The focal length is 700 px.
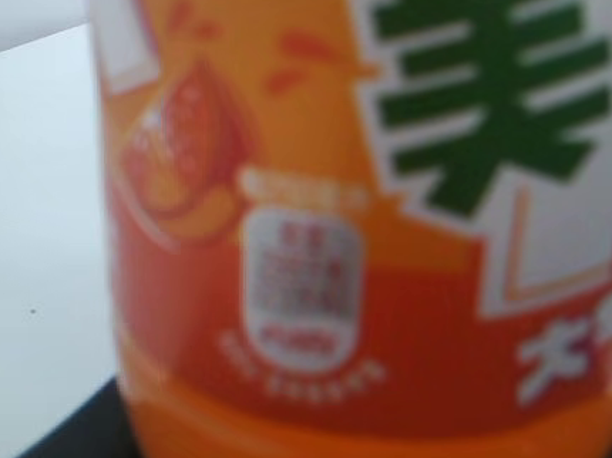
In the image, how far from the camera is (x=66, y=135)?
0.354m

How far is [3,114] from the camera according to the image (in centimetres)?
37.4

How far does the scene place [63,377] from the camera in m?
0.208

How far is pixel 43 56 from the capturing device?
1.514 feet

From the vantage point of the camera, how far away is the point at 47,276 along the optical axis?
24.9 cm

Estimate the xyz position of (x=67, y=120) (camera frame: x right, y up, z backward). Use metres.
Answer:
(-0.125, 0.058, -0.372)

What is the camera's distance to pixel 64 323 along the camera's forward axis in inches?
8.99

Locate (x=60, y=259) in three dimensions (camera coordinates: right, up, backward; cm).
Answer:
(-8.8, -1.0, -26.0)

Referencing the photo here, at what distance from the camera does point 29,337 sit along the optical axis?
0.222 metres

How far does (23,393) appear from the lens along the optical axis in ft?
0.664

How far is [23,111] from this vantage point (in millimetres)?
378

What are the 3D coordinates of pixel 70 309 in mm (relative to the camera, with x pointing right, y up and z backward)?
(-76, -25, -235)
